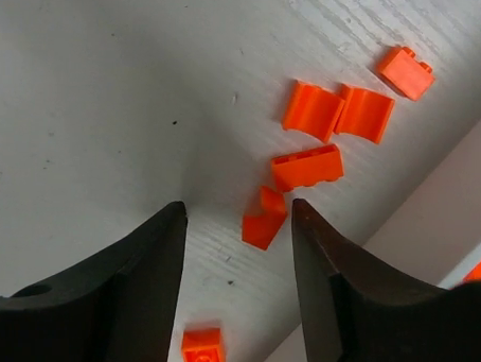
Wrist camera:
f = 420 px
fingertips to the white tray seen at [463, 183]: 2.9 in
